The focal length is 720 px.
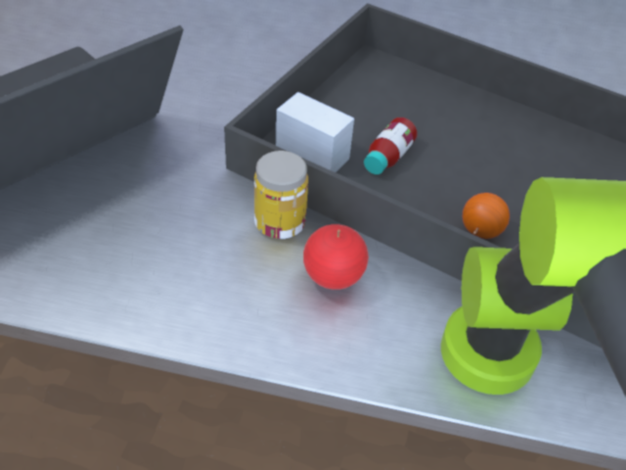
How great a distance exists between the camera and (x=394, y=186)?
3.325ft

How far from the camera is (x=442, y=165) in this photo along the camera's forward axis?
41.29 inches

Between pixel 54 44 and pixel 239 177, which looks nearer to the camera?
pixel 239 177

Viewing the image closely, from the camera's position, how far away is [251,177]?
1005 millimetres

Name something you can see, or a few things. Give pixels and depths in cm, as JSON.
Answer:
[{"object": "jar", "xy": [281, 194], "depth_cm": 87.7}, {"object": "block", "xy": [314, 131], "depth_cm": 98.0}, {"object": "bottle", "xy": [390, 145], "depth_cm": 100.8}]

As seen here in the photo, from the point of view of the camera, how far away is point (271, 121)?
1069 mm

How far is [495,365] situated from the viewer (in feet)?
2.568

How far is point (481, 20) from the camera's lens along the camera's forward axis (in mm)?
1337

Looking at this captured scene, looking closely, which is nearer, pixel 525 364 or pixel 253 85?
pixel 525 364

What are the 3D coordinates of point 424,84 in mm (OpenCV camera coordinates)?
(183, -245, 1183)

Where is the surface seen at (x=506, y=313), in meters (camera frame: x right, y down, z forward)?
(0.189, 0.077, 0.711)

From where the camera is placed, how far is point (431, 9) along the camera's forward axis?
1.353m

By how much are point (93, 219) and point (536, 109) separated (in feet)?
2.291

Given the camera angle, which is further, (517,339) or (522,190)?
(522,190)

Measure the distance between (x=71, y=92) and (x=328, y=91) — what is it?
42.8 centimetres

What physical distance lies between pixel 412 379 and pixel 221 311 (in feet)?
0.768

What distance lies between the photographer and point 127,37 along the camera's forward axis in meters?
1.234

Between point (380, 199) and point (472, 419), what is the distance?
0.283 metres
